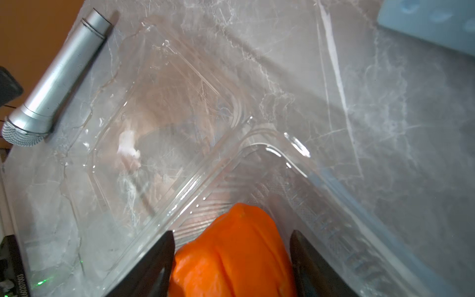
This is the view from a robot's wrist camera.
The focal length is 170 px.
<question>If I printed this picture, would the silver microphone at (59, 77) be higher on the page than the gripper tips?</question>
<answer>Yes.</answer>
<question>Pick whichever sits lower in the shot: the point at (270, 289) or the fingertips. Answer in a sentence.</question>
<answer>The point at (270, 289) is lower in the shot.</answer>
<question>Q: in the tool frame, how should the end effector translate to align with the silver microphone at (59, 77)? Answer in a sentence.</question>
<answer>In the plane normal to the approach direction, the tool must move to align with the silver microphone at (59, 77) by 0.266 m left and 0.062 m up.</answer>
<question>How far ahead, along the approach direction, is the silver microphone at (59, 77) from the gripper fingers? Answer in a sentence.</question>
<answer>The along-axis distance from the fingertips to the silver microphone at (59, 77) works out to 0.204 m.</answer>
